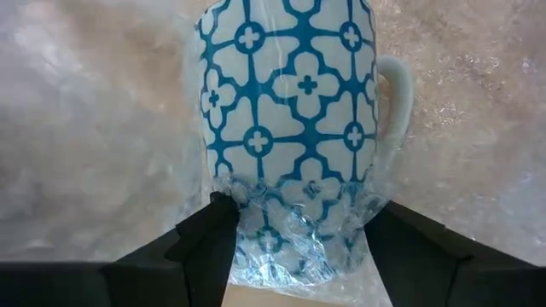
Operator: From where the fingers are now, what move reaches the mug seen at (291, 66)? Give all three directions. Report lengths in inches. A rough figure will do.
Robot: left by 0; up by 2; back by 0
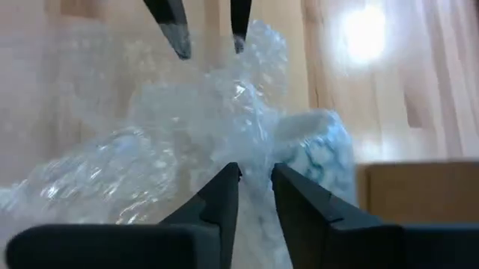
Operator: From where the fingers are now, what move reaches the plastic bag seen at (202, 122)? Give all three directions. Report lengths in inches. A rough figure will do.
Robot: left by 2; up by 0; forward by 3
